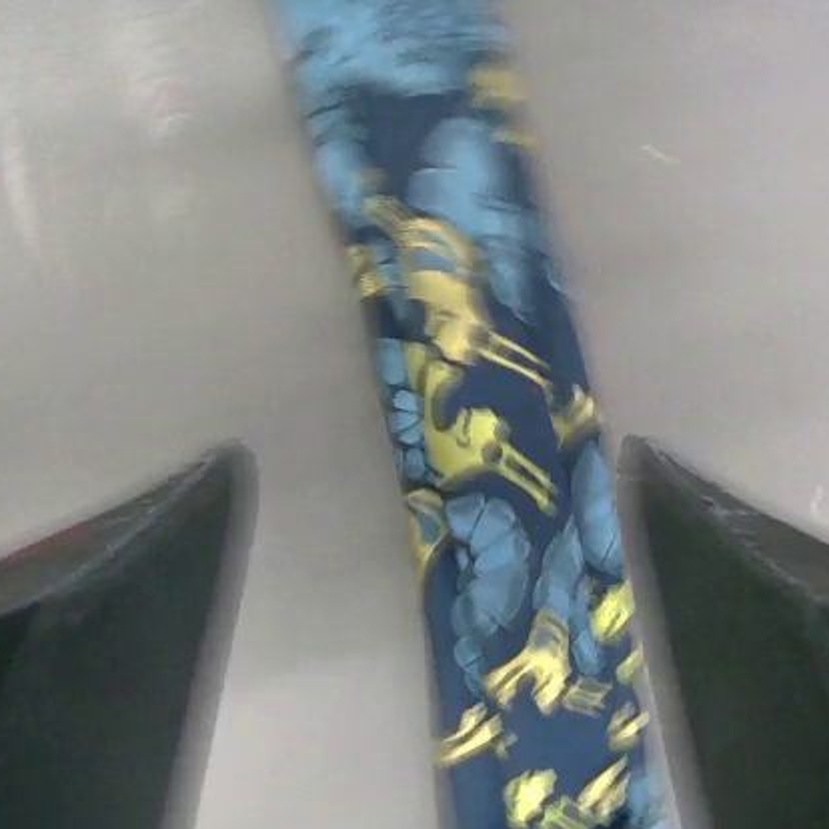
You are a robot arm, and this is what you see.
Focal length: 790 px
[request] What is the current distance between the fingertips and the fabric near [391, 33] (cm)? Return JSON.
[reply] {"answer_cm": 9.7}
